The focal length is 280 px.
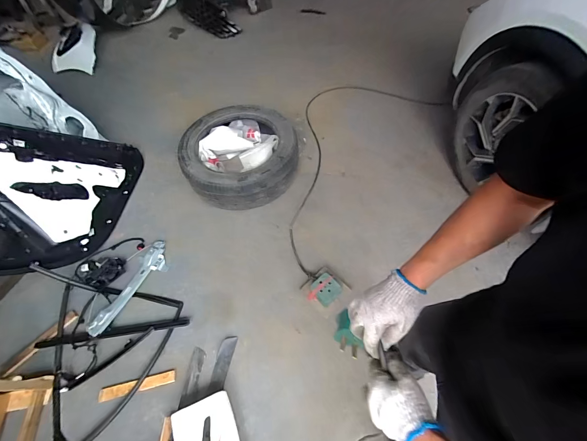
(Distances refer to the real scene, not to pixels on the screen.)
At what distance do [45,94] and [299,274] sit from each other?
1740 millimetres

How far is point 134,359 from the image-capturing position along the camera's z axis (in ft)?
4.048

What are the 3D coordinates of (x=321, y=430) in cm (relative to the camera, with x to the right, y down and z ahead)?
(10.7, 80.1, 106.1)

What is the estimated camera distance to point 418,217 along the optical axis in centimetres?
162.3

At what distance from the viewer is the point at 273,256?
1.461 metres

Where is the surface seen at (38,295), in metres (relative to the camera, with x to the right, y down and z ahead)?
(-1.313, 0.386, 1.427)

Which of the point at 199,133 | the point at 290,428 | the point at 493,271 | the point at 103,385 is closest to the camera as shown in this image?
the point at 493,271

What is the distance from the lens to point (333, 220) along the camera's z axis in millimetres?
1600

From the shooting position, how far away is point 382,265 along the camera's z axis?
1436 millimetres

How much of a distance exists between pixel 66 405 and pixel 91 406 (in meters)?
0.102

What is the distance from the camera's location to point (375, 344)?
0.438 meters

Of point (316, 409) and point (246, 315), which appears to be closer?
point (316, 409)

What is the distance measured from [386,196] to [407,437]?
1.465 meters

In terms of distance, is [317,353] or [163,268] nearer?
[317,353]

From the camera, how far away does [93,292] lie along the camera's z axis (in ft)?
4.652

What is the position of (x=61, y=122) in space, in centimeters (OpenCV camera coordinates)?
(-135.3, -57.1, 161.9)

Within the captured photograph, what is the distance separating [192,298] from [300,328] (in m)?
0.545

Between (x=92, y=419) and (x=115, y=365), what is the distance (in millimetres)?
194

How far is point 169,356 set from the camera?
4.022 feet

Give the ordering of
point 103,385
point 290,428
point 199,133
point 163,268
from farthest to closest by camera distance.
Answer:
point 199,133
point 163,268
point 103,385
point 290,428

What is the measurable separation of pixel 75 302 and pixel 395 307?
1598mm

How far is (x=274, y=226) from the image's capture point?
156.3 centimetres

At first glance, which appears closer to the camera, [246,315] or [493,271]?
[493,271]
